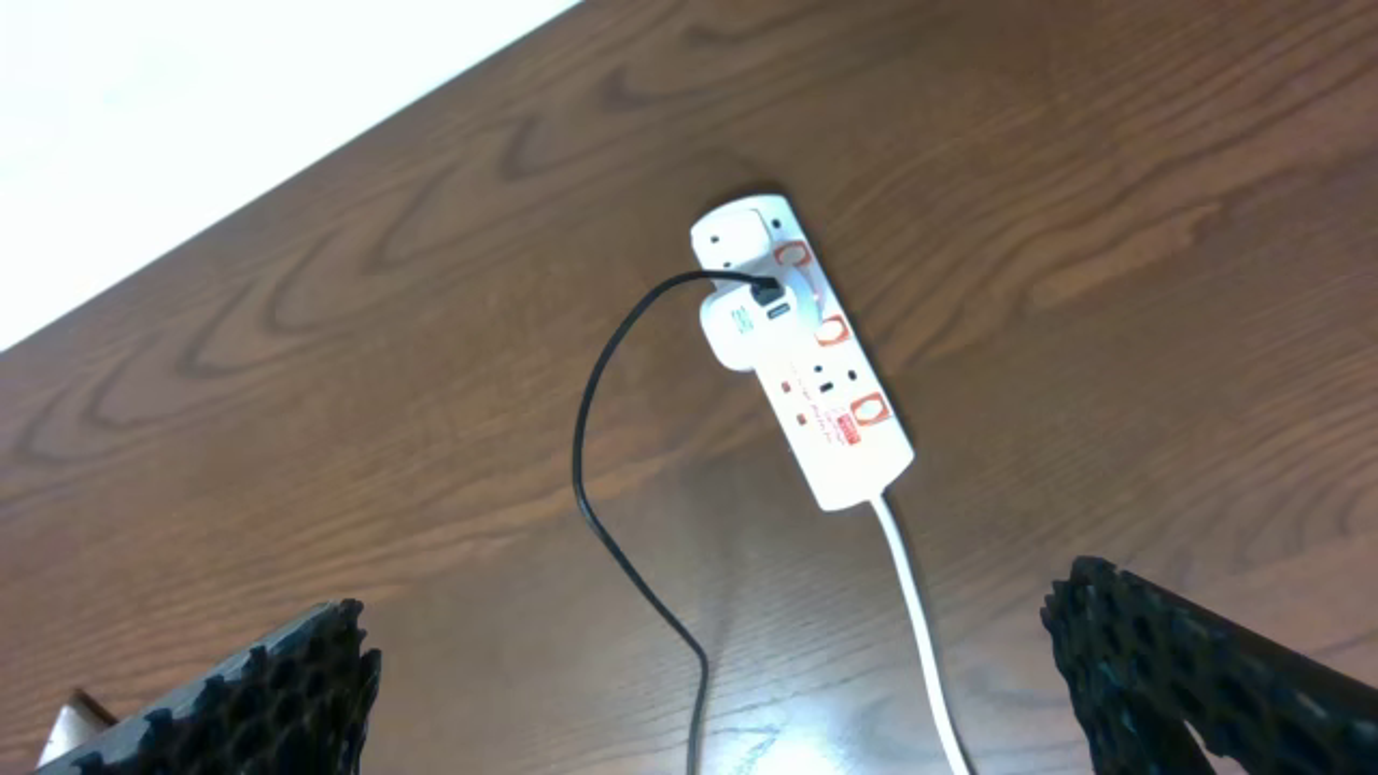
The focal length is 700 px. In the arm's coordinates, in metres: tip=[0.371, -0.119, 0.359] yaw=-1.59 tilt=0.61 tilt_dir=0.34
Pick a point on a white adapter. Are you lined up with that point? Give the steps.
White adapter: at (782, 336)
Where the gripper would land if lowered vertically: (823, 514)
Offset right in the image ≈ -0.018 m
Offset up in the image ≈ 0.106 m
Image right, in the arm's axes = (cos(yaw), sin(yaw)) = (cos(-1.59), sin(-1.59)) = (-0.019, -1.000)
Image up, in the arm's axes = (-sin(yaw), cos(yaw)) = (1.000, -0.019)
Move = offset right × image right + offset up × image up = -0.018 × (-0.019, -1.000) + 0.106 × (1.000, -0.019) = (0.106, 0.016) m
New position = tip + move = (0.371, -0.119) + (0.106, 0.016) = (0.477, -0.103) m
Distance to move = √(0.106² + 0.016²) = 0.107 m
Lined up (within 0.02 m)? 0.107 ≥ 0.02, so no
